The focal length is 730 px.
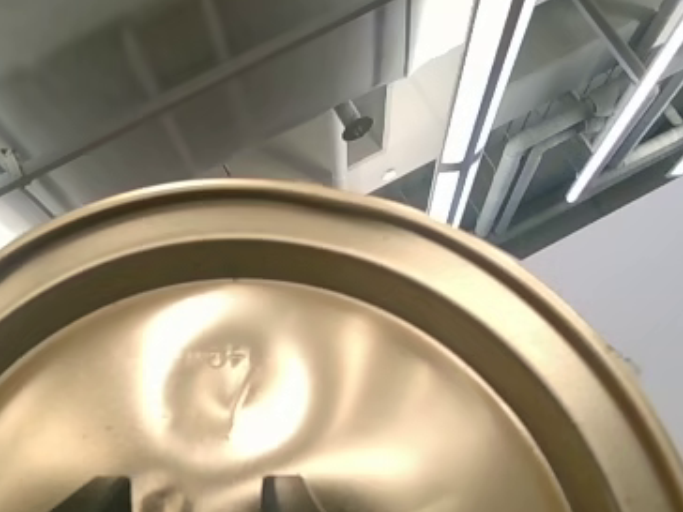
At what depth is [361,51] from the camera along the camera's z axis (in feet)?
6.909

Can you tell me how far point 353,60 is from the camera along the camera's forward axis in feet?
6.955

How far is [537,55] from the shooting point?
2980 mm

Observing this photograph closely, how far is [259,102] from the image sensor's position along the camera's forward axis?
2.095m

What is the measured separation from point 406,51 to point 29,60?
40.63 inches

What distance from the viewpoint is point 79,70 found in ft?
5.925

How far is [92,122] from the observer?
1.938m

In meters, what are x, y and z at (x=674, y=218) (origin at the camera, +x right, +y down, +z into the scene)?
(0.316, -0.034, 0.730)

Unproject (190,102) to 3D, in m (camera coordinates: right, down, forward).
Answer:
(-0.413, -0.415, 1.999)

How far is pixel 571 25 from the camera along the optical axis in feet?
9.795

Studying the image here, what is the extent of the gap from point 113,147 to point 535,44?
5.824 ft

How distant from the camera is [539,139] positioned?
3.416 metres

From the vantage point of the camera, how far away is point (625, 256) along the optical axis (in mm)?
734

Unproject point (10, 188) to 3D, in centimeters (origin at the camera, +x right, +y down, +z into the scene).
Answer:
(-91.2, -18.8, 195.9)

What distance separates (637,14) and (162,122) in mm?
1937
